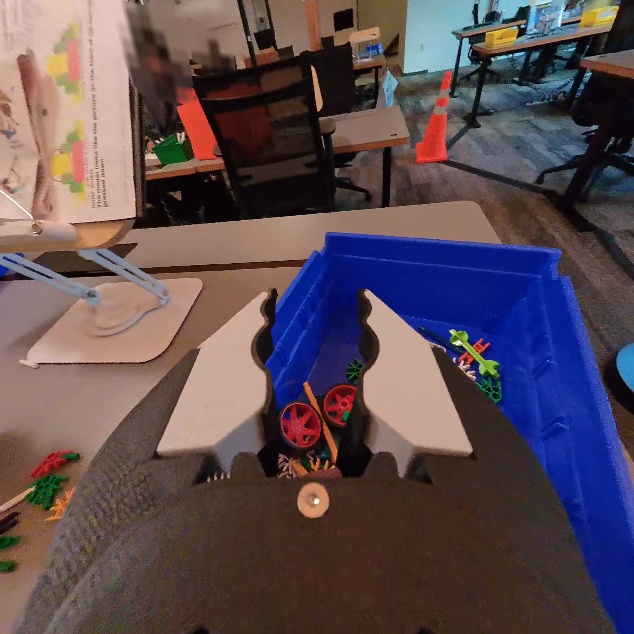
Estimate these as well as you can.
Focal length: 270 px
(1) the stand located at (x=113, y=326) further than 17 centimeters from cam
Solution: Yes.
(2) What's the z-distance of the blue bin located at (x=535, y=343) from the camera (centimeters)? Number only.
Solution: 21.3
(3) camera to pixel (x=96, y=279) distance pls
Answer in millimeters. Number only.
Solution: 500
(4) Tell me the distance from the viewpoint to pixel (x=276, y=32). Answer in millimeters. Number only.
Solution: 4224
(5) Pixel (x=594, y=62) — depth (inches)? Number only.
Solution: 56.8
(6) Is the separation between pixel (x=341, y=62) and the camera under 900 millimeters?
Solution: No.
